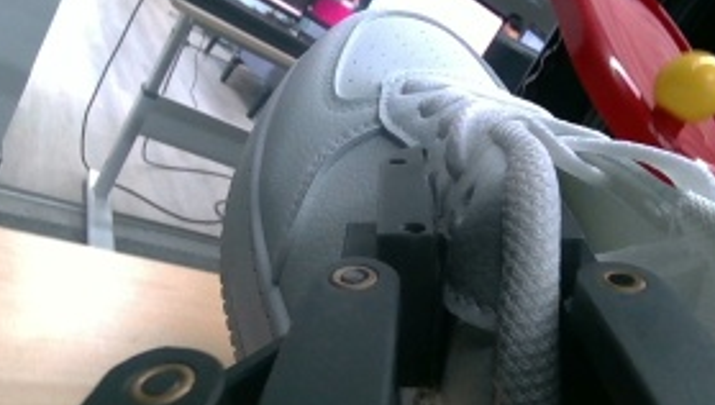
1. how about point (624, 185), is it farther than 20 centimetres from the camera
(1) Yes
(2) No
(2) No
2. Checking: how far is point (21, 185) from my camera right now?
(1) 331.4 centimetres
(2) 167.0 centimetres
(2) 167.0 centimetres
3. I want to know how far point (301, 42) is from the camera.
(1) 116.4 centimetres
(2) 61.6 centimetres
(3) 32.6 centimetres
(1) 116.4 centimetres
